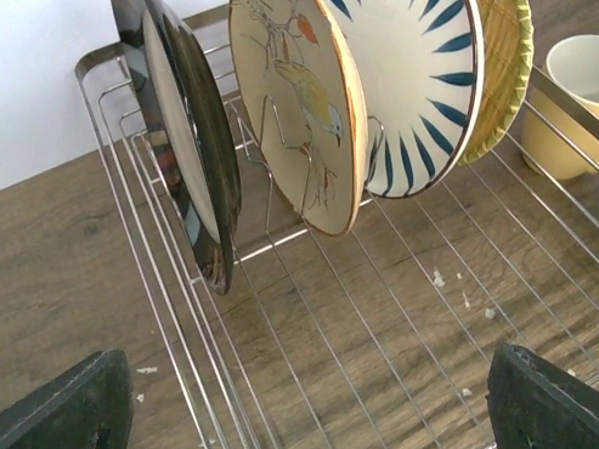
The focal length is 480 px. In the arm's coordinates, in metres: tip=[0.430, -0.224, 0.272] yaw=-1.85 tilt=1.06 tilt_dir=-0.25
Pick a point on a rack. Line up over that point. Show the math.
Rack: pixel (333, 375)
Where the gripper would land: below the picture
Error right in the picture ~ 0.004 m
Error up in the picture ~ 0.074 m
Picture right, in the arm's axes = (cos(yaw), sin(yaw)) = (cos(-1.85), sin(-1.85)) = (-0.276, -0.961)
Picture up, in the arm's axes = (-sin(yaw), cos(yaw)) = (0.961, -0.276)
Move = error right * picture right + error up * picture up = 0.004 * (-0.276, -0.961) + 0.074 * (0.961, -0.276) = (0.070, -0.024) m
Target = tip + move = (0.430, -0.224) + (0.070, -0.024) = (0.500, -0.248) m
Length of the move = sqrt(0.070**2 + (-0.024)**2) = 0.074 m
Already lined up (within 0.02 m)? 0.074 >= 0.02, so no
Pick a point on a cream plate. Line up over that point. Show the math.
Cream plate: pixel (295, 67)
Where the gripper would land: below the picture
Error right in the picture ~ -0.014 m
Error up in the picture ~ 0.250 m
Picture right, in the arm's axes = (cos(yaw), sin(yaw)) = (cos(-1.85), sin(-1.85)) = (-0.276, -0.961)
Picture up, in the arm's axes = (-sin(yaw), cos(yaw)) = (0.961, -0.276)
Move = error right * picture right + error up * picture up = -0.014 * (-0.276, -0.961) + 0.250 * (0.961, -0.276) = (0.244, -0.056) m
Target = tip + move = (0.430, -0.224) + (0.244, -0.056) = (0.674, -0.280) m
Length of the move = sqrt(0.244**2 + (-0.056)**2) = 0.250 m
Already lined up (within 0.02 m)? 0.250 >= 0.02, so no
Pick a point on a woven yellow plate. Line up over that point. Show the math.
Woven yellow plate: pixel (503, 5)
Where the gripper would land: below the picture
Error right in the picture ~ 0.127 m
Error up in the picture ~ 0.265 m
Picture right, in the arm's axes = (cos(yaw), sin(yaw)) = (cos(-1.85), sin(-1.85)) = (-0.276, -0.961)
Picture up, in the arm's axes = (-sin(yaw), cos(yaw)) = (0.961, -0.276)
Move = error right * picture right + error up * picture up = 0.127 * (-0.276, -0.961) + 0.265 * (0.961, -0.276) = (0.220, -0.195) m
Target = tip + move = (0.430, -0.224) + (0.220, -0.195) = (0.650, -0.419) m
Length of the move = sqrt(0.220**2 + (-0.195)**2) = 0.294 m
Already lined up (within 0.02 m)? 0.294 >= 0.02, so no
